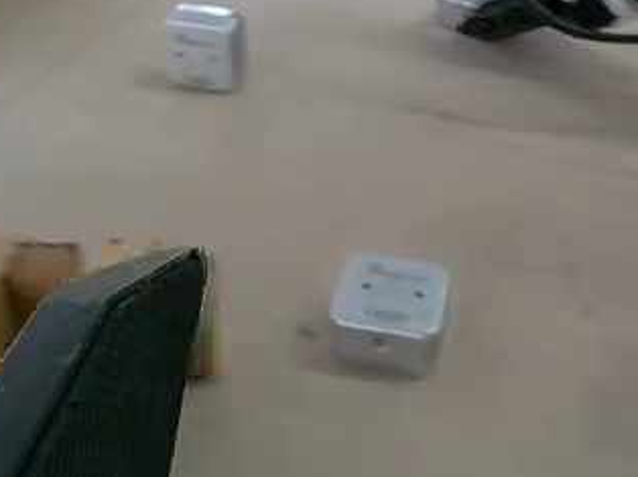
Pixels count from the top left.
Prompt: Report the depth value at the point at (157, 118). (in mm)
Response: 424 mm.

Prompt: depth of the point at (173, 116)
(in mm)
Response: 426 mm.

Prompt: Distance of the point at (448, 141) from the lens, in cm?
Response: 40.4 cm.

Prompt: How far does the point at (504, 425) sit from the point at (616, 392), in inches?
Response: 1.7 in.

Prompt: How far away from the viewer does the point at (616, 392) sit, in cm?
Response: 27.4 cm.

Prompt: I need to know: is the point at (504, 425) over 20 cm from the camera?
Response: Yes.

